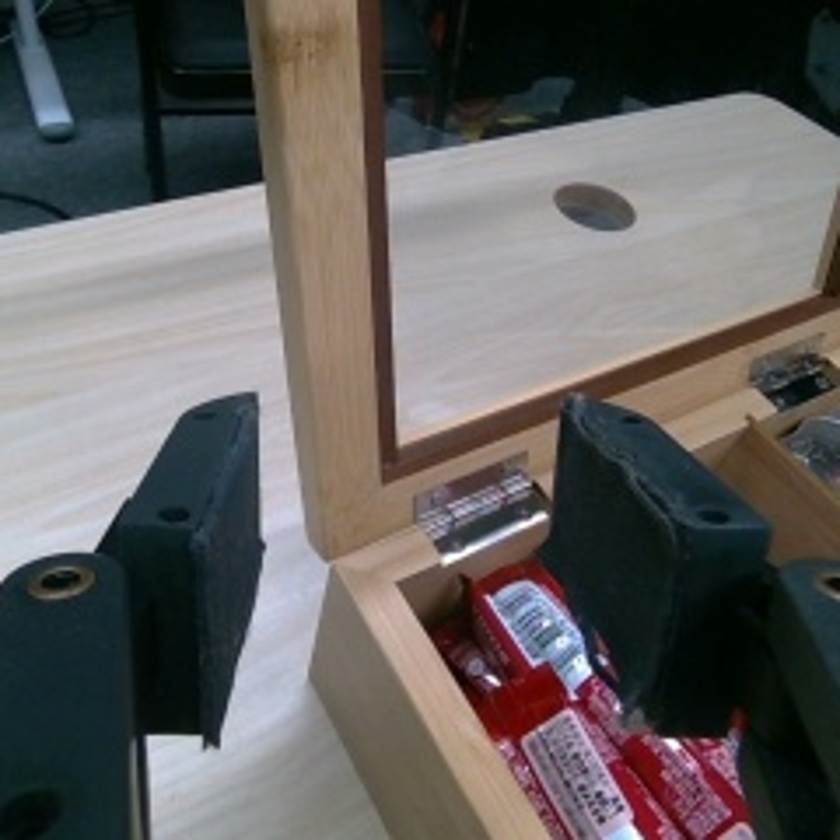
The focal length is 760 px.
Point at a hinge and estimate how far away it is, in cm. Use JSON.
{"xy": [488, 505], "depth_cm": 21.1}
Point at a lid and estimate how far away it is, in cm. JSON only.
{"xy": [628, 250], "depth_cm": 21.4}
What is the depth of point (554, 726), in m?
0.17
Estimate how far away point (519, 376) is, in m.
0.21
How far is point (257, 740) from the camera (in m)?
0.23
